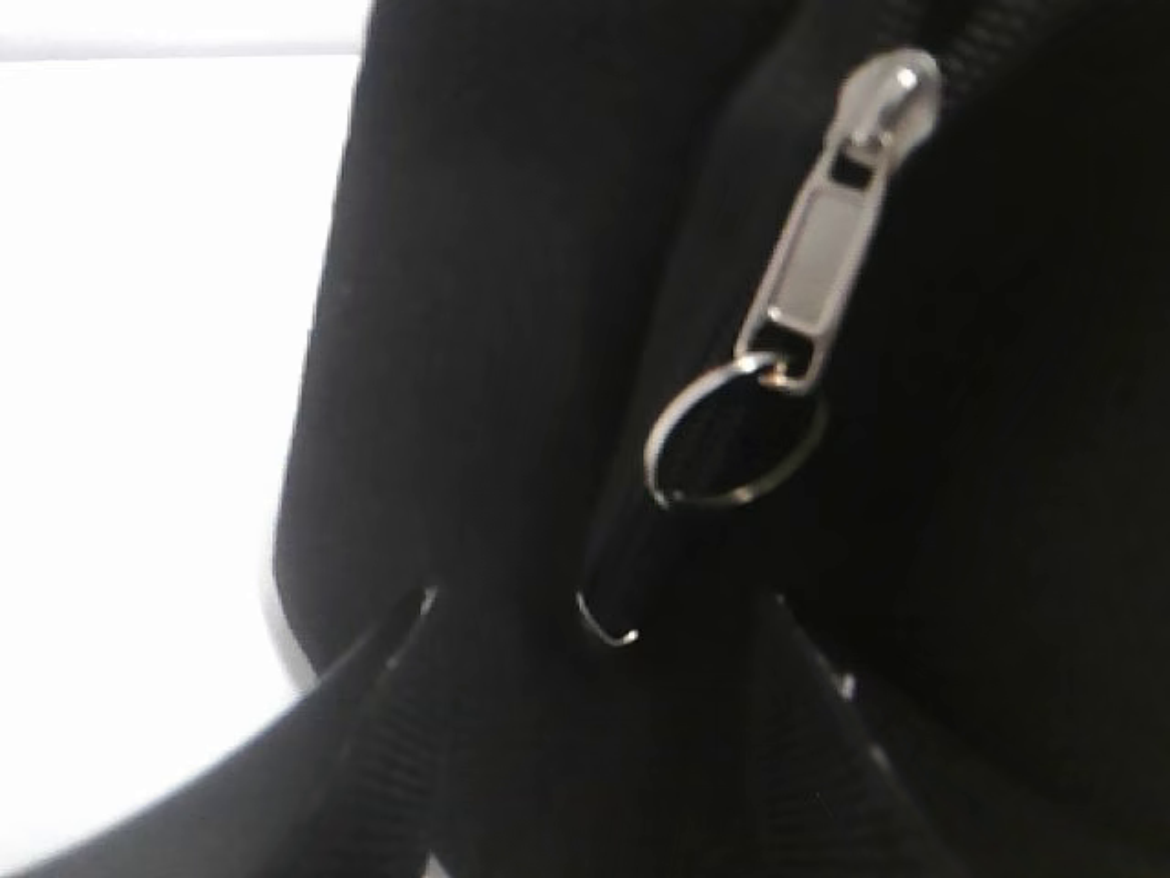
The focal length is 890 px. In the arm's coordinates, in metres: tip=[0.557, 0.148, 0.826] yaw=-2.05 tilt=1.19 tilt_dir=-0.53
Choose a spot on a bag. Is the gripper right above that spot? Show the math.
Bag: at (664, 589)
Where the gripper would land: (605, 654)
Offset right in the picture: about 0.005 m
Offset up in the picture: about 0.003 m
Picture right, in the arm's axes = (cos(yaw), sin(yaw)) = (cos(-2.05), sin(-2.05)) = (-0.461, -0.887)
Picture up, in the arm's axes = (-sin(yaw), cos(yaw)) = (0.887, -0.461)
Move = offset right * picture right + offset up * picture up = 0.005 * (-0.461, -0.887) + 0.003 * (0.887, -0.461) = (0.000, -0.006) m
Goal = tip + move = (0.557, 0.148) + (0.000, -0.006) = (0.557, 0.142) m
Distance to move = sqrt(0.000^2 + (-0.006)^2) = 0.006 m
Lined up (within 0.02 m)? 0.006 < 0.02, so yes
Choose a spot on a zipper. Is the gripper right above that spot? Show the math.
Zipper: at (891, 101)
Where the gripper would land: (605, 654)
Offset right in the picture: about 0.015 m
Offset up in the picture: about 0.016 m
Picture right, in the arm's axes = (cos(yaw), sin(yaw)) = (cos(-2.05), sin(-2.05)) = (-0.461, -0.887)
Picture up, in the arm's axes = (-sin(yaw), cos(yaw)) = (0.887, -0.461)
Move = offset right * picture right + offset up * picture up = 0.015 * (-0.461, -0.887) + 0.016 * (0.887, -0.461) = (0.007, -0.021) m
Goal = tip + move = (0.557, 0.148) + (0.007, -0.021) = (0.564, 0.127) m
Distance to move = sqrt(0.007^2 + (-0.021)^2) = 0.022 m
Lined up (within 0.02 m)? 0.022 >= 0.02, so no
